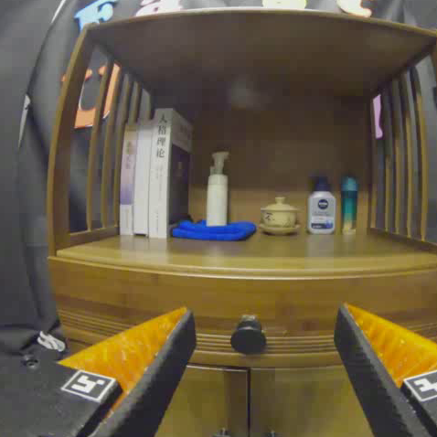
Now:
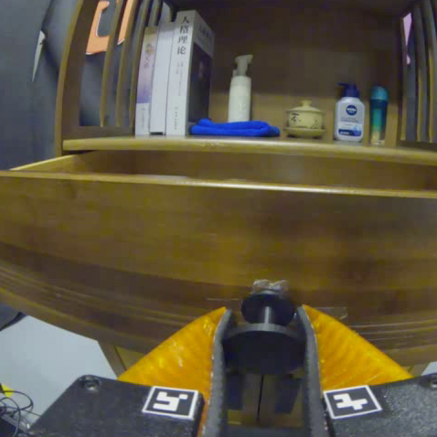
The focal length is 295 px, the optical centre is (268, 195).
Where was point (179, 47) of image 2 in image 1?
[158, 150]
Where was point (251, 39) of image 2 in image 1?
[228, 128]
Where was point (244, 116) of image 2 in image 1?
[222, 216]
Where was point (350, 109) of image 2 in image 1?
[322, 203]
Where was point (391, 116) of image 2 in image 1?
[362, 204]
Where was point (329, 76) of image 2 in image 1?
[302, 165]
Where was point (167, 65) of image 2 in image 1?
[147, 167]
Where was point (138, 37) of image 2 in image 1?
[118, 135]
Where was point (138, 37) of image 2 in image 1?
[118, 134]
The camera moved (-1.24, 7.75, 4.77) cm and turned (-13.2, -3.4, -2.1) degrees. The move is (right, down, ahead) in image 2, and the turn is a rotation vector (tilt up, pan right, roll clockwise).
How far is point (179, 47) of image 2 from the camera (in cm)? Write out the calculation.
Same point in image 1: (158, 150)
Lens distortion: too large to triangulate
Depth by eye ≈ 43.0 cm
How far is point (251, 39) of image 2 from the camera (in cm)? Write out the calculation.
Same point in image 1: (228, 128)
Lens distortion: too large to triangulate
Depth by eye ≈ 56.6 cm
